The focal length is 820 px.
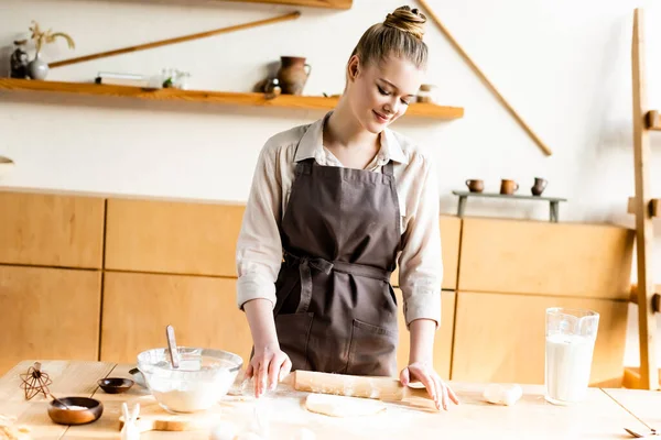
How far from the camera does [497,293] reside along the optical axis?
3.57m

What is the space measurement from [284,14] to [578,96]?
1455 millimetres

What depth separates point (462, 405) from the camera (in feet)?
5.64

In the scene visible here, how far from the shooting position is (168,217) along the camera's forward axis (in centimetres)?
350

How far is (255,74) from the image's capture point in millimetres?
3854

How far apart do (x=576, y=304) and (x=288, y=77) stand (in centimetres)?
162

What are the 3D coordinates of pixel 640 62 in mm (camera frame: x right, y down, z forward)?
(1392, -710, 3697)

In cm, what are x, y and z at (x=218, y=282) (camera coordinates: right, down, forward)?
(-48, 27, 352)

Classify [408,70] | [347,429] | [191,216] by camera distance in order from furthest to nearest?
[191,216], [408,70], [347,429]

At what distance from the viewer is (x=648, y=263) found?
3543 millimetres

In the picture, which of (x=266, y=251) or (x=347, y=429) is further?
(x=266, y=251)

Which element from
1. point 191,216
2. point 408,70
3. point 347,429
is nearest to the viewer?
point 347,429

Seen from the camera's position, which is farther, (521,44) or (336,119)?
(521,44)

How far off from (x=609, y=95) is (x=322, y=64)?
1388 mm

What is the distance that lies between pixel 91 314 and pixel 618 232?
231 centimetres

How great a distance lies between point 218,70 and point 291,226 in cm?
205

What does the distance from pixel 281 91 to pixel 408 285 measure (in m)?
1.97

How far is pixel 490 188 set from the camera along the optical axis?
3936 millimetres

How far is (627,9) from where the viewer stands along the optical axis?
393 centimetres

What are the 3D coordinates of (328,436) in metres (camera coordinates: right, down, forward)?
(0.00, 0.39, 1.48)

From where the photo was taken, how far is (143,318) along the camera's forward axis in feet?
11.6

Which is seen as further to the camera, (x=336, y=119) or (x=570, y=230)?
(x=570, y=230)

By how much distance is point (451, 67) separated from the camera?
12.8ft
